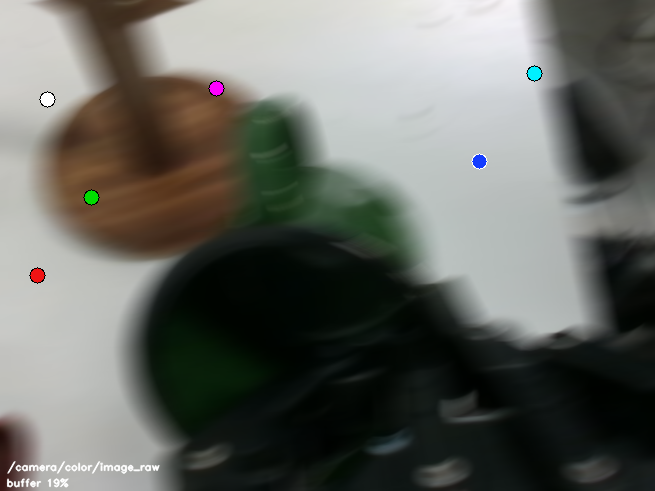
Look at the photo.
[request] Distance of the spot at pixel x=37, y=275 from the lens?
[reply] ~39.1 cm
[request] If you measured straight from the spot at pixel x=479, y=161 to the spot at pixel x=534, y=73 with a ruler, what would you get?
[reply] ~10.2 cm
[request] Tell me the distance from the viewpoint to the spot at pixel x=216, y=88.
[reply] ~44.2 cm
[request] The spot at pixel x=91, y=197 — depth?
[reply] ~40.2 cm
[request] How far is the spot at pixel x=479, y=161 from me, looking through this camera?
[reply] ~44.8 cm
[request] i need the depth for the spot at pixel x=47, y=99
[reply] ~46.0 cm
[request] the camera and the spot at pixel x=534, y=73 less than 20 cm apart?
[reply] No
